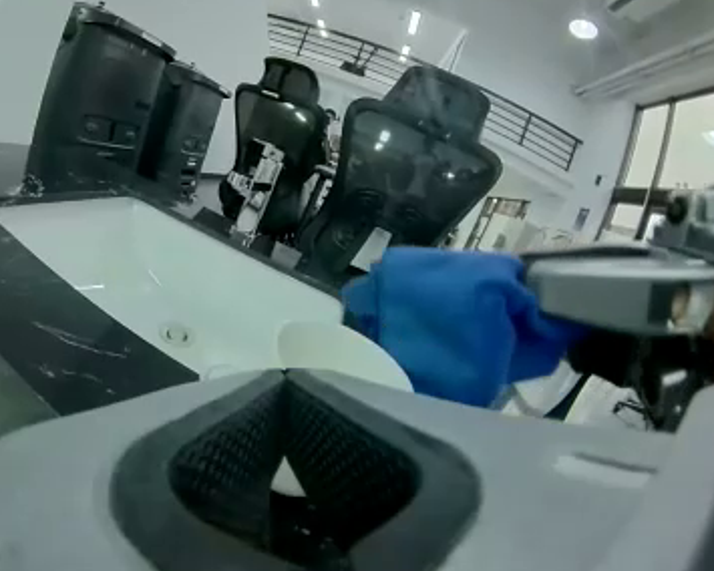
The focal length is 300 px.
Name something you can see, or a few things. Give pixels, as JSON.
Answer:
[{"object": "mug", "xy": [342, 348]}]

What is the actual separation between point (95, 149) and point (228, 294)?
1.129 meters

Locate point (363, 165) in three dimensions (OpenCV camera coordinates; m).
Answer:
(0.029, -0.382, 0.935)

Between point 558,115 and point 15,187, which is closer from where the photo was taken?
point 15,187

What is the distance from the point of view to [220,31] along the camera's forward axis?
1.873m

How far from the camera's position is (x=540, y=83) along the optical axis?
4.968m

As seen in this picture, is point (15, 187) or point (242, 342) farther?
point (242, 342)

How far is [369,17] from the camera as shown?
4.575m

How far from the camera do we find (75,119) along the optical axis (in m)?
0.742

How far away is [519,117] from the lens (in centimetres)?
529.9

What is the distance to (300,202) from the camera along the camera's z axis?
136.3 centimetres

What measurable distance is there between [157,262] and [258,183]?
23.5 cm

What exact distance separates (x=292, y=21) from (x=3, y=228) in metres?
6.834

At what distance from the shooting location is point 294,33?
15.683 ft

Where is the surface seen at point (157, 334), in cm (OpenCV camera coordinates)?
(-30.4, 8.9, 41.3)

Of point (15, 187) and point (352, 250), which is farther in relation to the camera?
point (352, 250)

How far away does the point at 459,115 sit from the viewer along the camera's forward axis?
31.60 inches

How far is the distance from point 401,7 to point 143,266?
6518 mm
